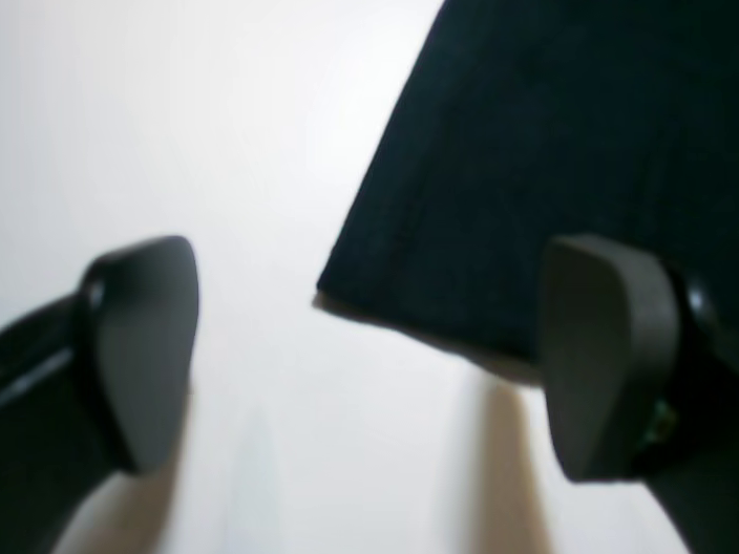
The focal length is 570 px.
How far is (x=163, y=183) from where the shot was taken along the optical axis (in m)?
0.152

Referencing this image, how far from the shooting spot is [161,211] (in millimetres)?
150

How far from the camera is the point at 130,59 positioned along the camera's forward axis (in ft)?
0.528

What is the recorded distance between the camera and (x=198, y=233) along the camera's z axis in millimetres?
148

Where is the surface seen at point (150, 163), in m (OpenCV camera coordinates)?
(-0.058, -0.030, 0.153)

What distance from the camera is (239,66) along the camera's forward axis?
0.160 meters

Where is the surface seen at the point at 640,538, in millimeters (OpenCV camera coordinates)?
(61, 59, 124)

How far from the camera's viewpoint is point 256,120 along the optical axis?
156 mm

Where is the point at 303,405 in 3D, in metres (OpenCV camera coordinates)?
(-0.016, 0.031, 0.135)

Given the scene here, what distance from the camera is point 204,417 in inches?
5.32

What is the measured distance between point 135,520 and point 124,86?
11.3 cm

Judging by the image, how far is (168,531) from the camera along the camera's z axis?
12.8 centimetres

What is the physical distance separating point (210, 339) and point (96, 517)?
0.048 meters

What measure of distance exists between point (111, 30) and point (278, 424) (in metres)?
0.119

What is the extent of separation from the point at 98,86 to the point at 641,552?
18.0cm

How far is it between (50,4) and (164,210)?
73 mm

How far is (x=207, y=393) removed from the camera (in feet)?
0.448
